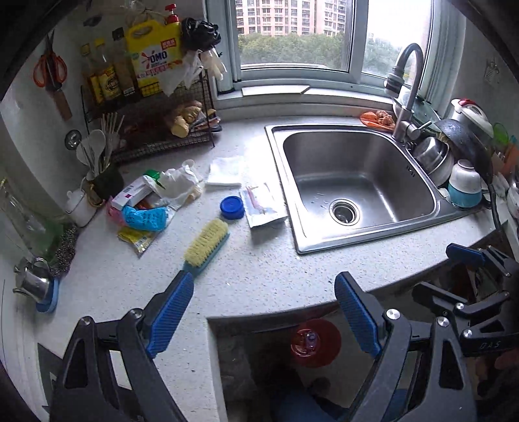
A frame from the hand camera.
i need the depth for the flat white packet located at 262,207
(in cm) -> I'd say 35.1 cm.
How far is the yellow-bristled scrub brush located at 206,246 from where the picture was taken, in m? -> 0.284 m or so.
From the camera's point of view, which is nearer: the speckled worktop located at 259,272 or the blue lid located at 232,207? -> The speckled worktop, by the look of it.
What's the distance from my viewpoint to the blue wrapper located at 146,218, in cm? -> The camera is 31.4 cm from the blue wrapper located at 146,218.
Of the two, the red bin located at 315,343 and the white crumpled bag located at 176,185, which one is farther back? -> It's the red bin.
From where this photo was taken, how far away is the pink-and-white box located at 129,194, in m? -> It's roughly 0.333 m from the lens.
